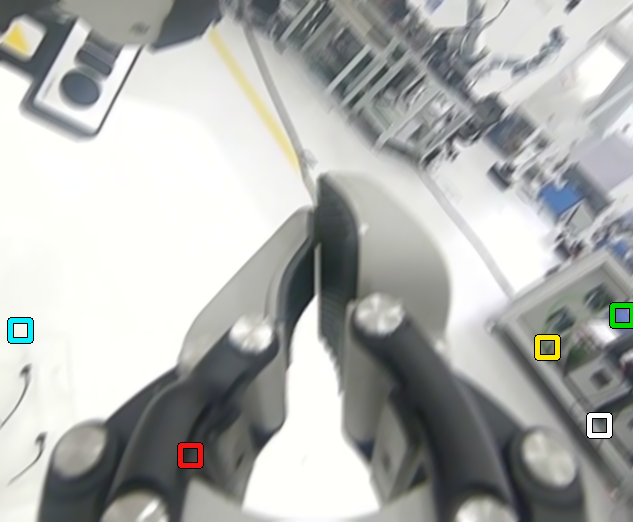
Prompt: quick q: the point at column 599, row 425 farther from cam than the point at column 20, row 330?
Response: Yes.

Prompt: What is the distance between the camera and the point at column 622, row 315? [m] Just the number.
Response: 3.30

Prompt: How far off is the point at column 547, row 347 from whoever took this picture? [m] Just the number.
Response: 3.33

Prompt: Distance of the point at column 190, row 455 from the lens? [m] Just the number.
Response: 0.07

